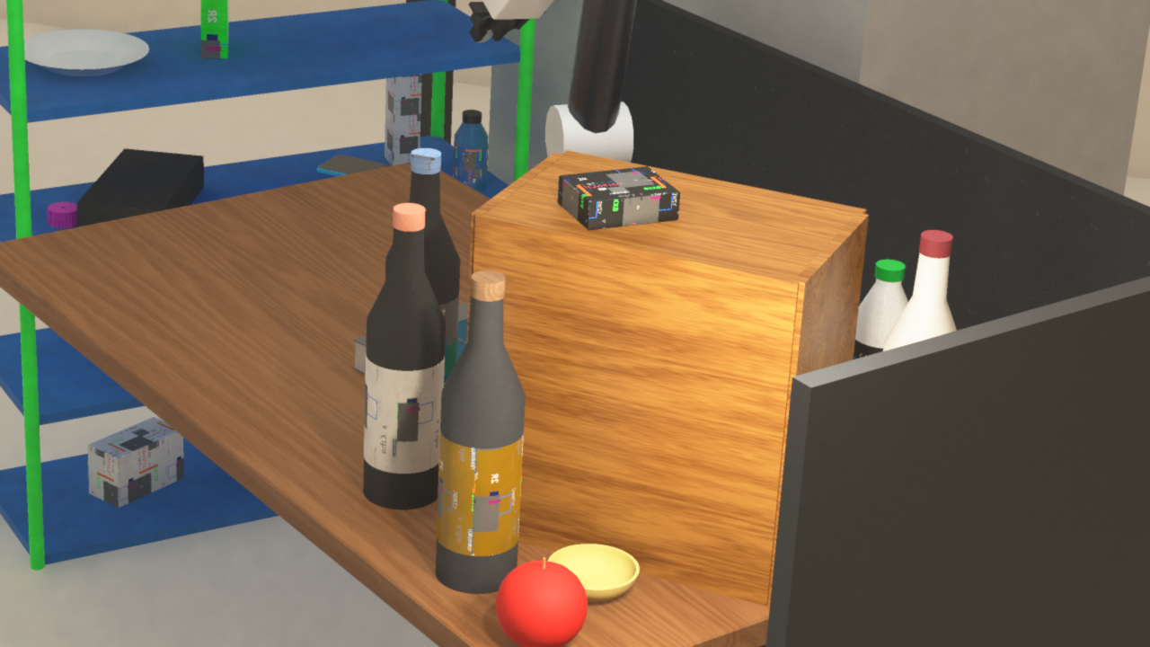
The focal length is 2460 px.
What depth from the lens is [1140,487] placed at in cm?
199.2

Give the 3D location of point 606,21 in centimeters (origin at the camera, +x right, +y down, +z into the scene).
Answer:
(3.5, -33.3, 271.4)

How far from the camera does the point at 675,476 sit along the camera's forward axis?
2.263 meters

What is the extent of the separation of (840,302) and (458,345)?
55.6 centimetres

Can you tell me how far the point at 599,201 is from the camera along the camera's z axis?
7.290 ft

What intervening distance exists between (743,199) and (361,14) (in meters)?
1.615

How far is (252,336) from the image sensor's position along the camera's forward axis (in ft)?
9.050

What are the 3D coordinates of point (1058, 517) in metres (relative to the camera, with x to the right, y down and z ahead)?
(0.381, 0.153, 1.939)

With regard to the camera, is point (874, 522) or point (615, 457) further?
point (615, 457)

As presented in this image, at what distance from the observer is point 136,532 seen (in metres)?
3.691

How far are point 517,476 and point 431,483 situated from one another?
0.637 feet

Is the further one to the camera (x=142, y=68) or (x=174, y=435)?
(x=174, y=435)

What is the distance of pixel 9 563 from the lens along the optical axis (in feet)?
11.872

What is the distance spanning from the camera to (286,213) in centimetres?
310.3

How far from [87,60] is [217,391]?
1.061 meters

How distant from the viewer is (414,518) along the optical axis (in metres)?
2.393

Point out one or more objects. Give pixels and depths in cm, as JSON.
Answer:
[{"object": "bowl", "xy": [599, 569], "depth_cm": 230.6}]

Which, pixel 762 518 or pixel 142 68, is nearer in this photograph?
pixel 762 518
